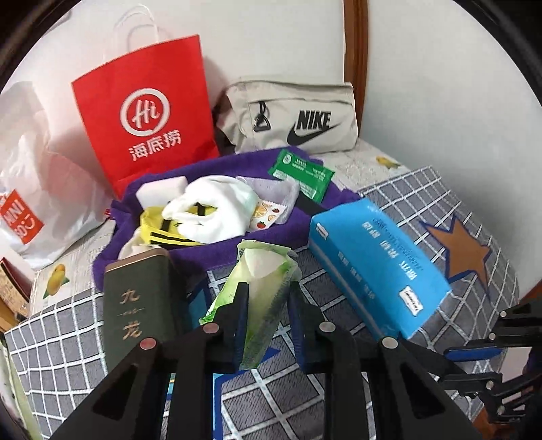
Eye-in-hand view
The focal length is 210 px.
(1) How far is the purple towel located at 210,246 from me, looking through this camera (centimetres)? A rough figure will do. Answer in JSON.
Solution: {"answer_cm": 22}
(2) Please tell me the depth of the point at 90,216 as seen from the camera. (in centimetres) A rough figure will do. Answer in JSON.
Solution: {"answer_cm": 27}
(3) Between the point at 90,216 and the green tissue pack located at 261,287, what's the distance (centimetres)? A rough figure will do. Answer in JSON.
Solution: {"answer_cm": 36}
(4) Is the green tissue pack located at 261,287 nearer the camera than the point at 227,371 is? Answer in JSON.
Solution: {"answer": false}
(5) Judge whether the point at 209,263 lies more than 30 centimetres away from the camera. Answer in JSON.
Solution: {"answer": false}
